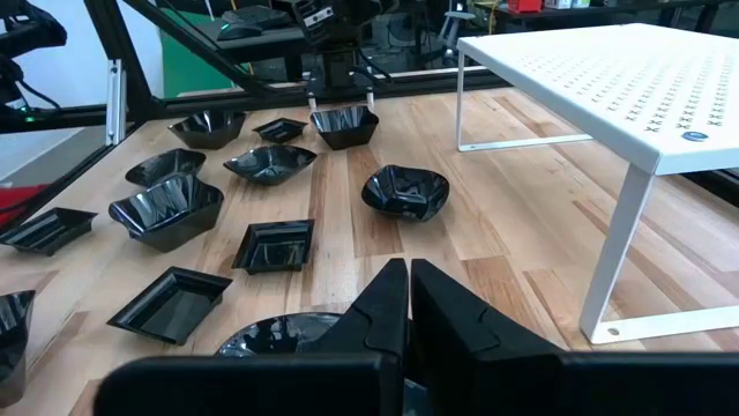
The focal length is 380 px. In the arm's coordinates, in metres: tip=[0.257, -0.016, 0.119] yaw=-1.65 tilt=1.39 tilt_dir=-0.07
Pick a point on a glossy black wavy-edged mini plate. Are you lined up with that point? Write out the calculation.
Glossy black wavy-edged mini plate: pixel (50, 231)
Going straight down, the gripper lands: below the picture
Offset right in the picture ≈ -0.349 m
Offset up in the picture ≈ 0.223 m
Picture right, in the arm's axes = (cos(yaw), sin(yaw)) = (cos(-1.65), sin(-1.65)) = (-0.079, -0.997)
Picture up, in the arm's axes = (-sin(yaw), cos(yaw)) = (0.997, -0.079)
Move = offset right × picture right + offset up × picture up = -0.349 × (-0.079, -0.997) + 0.223 × (0.997, -0.079) = (0.250, 0.330) m
Goal = tip + move = (0.257, -0.016) + (0.250, 0.330) = (0.507, 0.314) m
Length of the move = √(0.250² + 0.330²) = 0.414 m
Lined up (within 0.02 m)? 0.414 ≥ 0.02, so no
